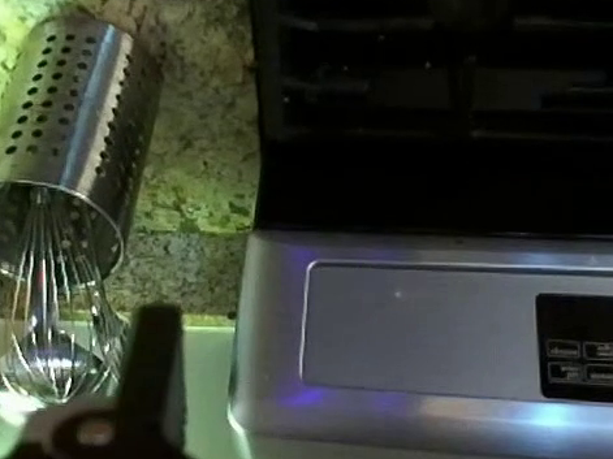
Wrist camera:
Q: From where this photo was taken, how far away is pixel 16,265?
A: Maybe 701 mm.
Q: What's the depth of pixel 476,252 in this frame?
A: Approximately 737 mm.
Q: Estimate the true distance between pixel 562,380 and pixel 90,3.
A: Straight line: 454 mm.
